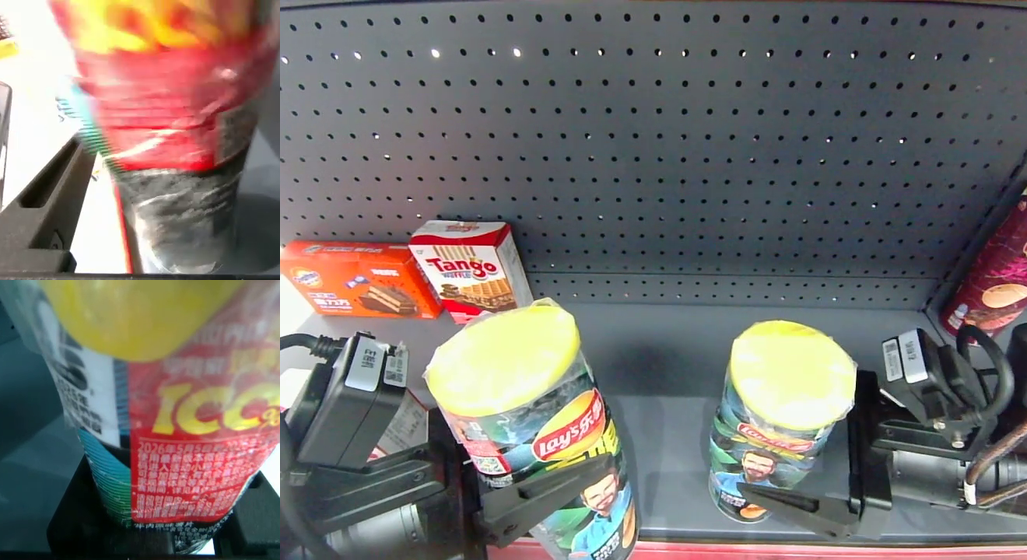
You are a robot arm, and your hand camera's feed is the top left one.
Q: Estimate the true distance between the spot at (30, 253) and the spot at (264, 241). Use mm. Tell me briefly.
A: distance from the spot at (30, 253) to the spot at (264, 241) is roughly 185 millimetres
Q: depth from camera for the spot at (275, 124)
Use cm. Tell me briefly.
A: The estimated depth of the spot at (275, 124) from the camera is 26.0 centimetres.
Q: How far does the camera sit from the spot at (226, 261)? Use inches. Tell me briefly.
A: The spot at (226, 261) sits 7.3 inches from the camera.
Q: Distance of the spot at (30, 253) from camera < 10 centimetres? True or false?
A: true
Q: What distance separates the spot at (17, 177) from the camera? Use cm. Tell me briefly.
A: From the viewpoint of this photo, the spot at (17, 177) is 45.1 centimetres away.
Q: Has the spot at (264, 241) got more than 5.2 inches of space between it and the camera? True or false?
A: true
